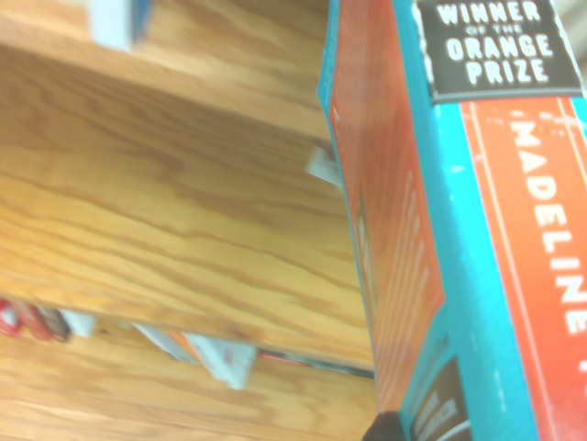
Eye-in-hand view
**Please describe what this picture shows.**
The picture shows a close view of an orange and turquoise book in front of wooden shelves, with a few blurred items in the background.

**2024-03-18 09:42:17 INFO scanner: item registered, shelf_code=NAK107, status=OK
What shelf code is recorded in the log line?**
The shelf code is NAK107.

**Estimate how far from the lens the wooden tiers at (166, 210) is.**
It's about 0.656 m away.

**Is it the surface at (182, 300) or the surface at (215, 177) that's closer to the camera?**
The closer one is the surface at (182, 300).

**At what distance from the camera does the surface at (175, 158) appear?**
0.699 m or so.

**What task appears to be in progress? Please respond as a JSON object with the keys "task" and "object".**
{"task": "handling a book near wooden shelves", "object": "book"}

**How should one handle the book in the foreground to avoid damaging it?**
Hold it firmly by its covers and spine, without bending its pages.

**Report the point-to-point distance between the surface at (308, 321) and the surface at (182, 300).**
That's roughly 0.142 m.

